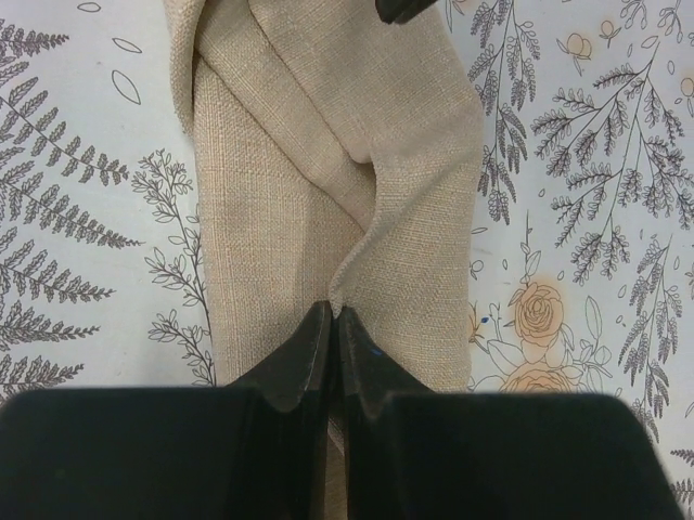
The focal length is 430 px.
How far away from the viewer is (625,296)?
0.648 ft

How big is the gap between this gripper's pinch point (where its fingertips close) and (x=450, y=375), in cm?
4.7

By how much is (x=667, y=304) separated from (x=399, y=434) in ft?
0.77

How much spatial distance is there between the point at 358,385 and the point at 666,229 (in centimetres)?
20.3

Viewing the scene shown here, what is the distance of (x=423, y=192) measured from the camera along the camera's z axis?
132 millimetres

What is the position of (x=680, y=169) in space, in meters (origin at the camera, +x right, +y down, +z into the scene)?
(0.167, -0.046, 0.206)

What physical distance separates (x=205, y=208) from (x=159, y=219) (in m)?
0.02

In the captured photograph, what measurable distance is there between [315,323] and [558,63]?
0.524 ft

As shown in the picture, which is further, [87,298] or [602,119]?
[602,119]

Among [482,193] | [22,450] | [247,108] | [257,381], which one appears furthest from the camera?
[482,193]

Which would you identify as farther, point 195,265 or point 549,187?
point 549,187

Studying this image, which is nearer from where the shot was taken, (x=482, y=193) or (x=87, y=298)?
(x=87, y=298)

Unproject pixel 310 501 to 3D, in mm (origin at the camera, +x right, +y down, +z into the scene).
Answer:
(-5, 41, 72)

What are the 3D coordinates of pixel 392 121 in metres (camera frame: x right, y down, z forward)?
(0.018, -0.046, 0.139)

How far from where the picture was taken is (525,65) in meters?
0.18

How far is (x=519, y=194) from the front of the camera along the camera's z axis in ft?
0.59

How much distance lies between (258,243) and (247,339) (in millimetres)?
32

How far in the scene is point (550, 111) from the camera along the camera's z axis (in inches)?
7.21

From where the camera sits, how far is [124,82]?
0.14 m

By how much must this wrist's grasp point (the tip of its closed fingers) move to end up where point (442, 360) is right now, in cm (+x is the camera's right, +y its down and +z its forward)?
(3.8, 1.6, 0.1)

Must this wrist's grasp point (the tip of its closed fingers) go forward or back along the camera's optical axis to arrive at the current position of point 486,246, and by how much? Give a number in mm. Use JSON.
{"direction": "forward", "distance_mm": 26}

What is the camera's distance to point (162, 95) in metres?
0.14

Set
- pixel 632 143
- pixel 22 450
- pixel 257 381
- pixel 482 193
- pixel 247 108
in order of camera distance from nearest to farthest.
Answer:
pixel 22 450
pixel 257 381
pixel 247 108
pixel 482 193
pixel 632 143

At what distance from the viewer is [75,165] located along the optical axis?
5.23 inches

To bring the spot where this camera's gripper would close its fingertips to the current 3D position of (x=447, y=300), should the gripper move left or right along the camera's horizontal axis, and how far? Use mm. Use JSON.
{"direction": "right", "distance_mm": 39}

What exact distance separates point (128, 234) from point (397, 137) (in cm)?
9.3

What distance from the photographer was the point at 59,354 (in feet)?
0.44
